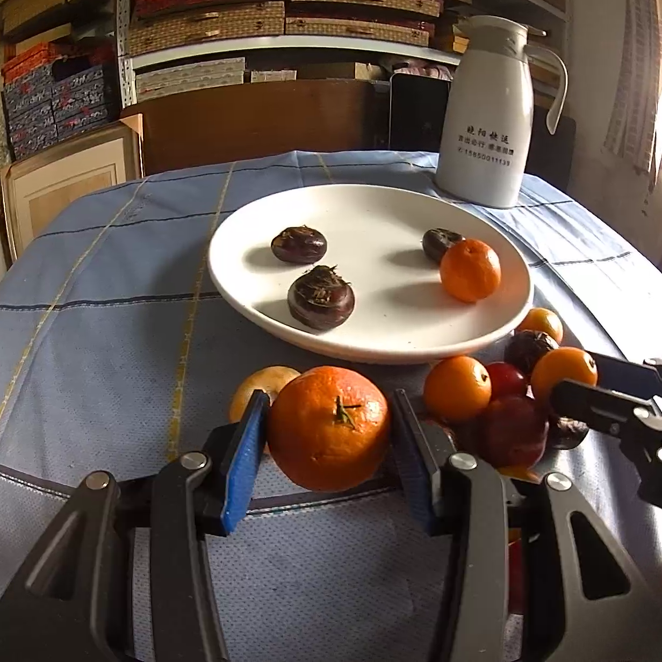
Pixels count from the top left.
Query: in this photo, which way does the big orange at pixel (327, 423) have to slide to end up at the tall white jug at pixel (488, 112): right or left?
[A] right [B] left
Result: A
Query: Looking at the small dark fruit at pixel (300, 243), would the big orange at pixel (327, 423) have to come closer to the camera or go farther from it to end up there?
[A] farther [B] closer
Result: A
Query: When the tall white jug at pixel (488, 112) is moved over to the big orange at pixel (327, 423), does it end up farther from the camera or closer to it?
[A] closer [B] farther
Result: A
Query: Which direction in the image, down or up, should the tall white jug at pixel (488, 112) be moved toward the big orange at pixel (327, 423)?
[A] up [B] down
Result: B
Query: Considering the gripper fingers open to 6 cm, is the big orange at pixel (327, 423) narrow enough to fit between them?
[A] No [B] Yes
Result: B
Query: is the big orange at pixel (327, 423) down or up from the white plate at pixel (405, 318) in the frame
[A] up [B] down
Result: B
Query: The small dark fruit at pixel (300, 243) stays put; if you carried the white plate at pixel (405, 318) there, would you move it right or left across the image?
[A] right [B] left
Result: B
